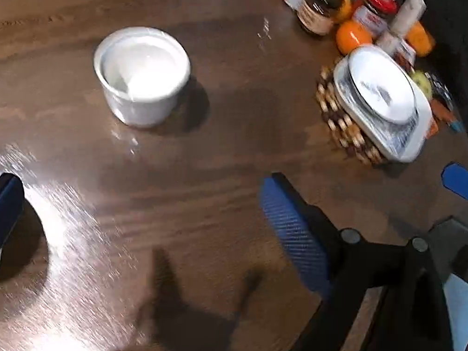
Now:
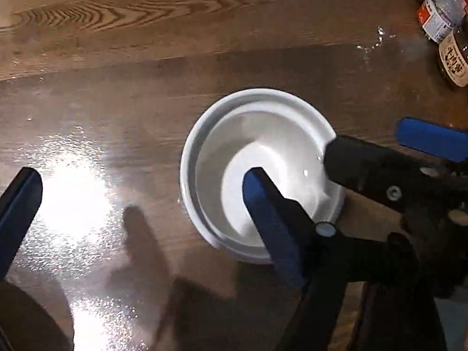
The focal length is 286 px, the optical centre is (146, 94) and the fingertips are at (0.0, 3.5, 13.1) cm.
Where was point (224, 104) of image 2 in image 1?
[118, 37]
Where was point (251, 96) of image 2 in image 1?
[134, 33]
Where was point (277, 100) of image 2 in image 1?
[153, 36]
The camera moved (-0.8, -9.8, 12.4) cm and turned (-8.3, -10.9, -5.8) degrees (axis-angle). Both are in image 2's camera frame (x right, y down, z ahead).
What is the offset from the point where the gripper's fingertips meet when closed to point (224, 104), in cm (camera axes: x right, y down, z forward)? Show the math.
In image 1: (118, 37)
Lens distortion: small
Corrected for the turn = (118, 37) rotated by (8.3, 10.9, 5.8) degrees = (181, -8)
Shift in y = -8 - 104 = -112 px
Pixels from centre = -8 - 94 = -102 px
Depth = (focal length * move down - pixels from centre * move ahead) / shift = (286 * (-9.8) - (-102) * 12.4) / (-112) = (-2802.8 - (-1264.8)) / (-112) = -1538 / (-112) = 13.7 cm
Right of the camera = (x - centre x) * depth / focal length = (224 - 146) * 13.7 / 286 = 3.7 cm
Down from the camera = (y - centre y) * depth / focal length = (104 - 94) * 13.7 / 286 = 0.5 cm
From the fingertips = (right, down, depth) - fingertips = (3.7, 0.5, 13.7) - (0.0, 3.5, 13.1) = (3.7, -3.0, 0.6) cm
Between the fingers? no
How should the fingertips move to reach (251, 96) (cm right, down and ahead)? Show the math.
In image 1: (134, 33)
Lens distortion: small
Corrected for the turn = (134, 33) rotated by (8.3, 10.9, 5.8) degrees = (198, -11)
Shift in y = -11 - 96 = -107 px
Pixels from centre = -11 - 94 = -105 px
Depth = (focal length * move down - pixels from centre * move ahead) / shift = (286 * (-9.8) - (-105) * 12.4) / (-107) = (-2802.8 - (-1302)) / (-107) = -1500.8 / (-107) = 14.0 cm
Right of the camera ≈ 5.4 cm
Down from the camera ≈ 0.1 cm
From the fingertips = (right, down, depth) - fingertips = (5.4, 0.1, 14.0) - (0.0, 3.5, 13.1) = (5.4, -3.4, 0.9) cm
Between the fingers? no
